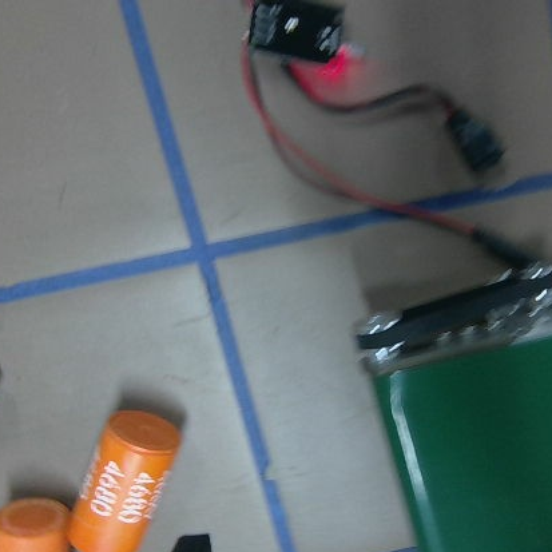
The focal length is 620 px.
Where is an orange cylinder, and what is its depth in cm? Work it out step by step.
Location: (138, 447)
Endpoints: (87, 471), (158, 500)
Size in the image = √((158 - 87)² + (500 - 471)²) = 77 px
Actual size ≈ 4.5 cm
Distance from the camera = focal length × actual size / size in the image = 620 × 4.5 / 77 = 36.2 cm
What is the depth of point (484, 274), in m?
0.393
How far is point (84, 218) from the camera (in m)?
0.369
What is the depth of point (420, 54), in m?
0.359
